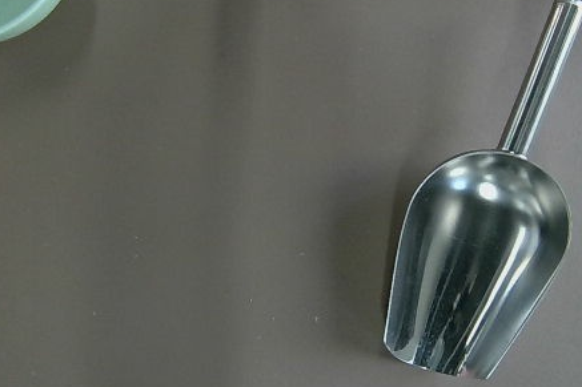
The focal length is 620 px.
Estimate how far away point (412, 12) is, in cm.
39.9
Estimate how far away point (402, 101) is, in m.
0.398
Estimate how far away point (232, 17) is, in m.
0.394
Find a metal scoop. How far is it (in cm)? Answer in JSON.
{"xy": [485, 229], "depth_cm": 37.6}
